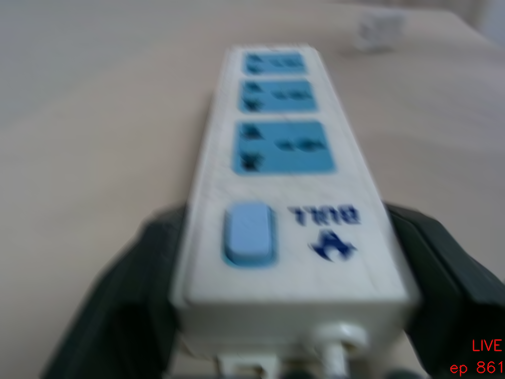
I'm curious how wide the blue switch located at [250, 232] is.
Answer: 0.012 m
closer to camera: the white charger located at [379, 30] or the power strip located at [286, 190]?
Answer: the power strip
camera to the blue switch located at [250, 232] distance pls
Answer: 0.077 m
